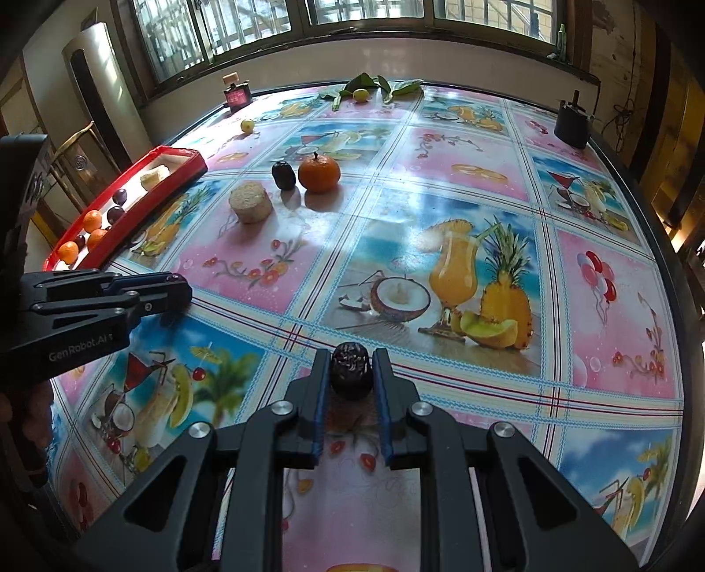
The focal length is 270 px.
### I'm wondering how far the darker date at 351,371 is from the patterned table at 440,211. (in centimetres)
The distance is about 13.3 cm.

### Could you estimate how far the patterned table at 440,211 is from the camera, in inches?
The depth is 7.1 in.

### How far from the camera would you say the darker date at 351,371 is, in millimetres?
The camera is 109 mm from the darker date at 351,371.

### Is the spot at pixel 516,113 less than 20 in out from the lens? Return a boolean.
True

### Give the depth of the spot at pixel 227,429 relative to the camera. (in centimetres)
It's 6.8 cm away.

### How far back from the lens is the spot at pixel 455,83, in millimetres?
Looks like 394 mm.

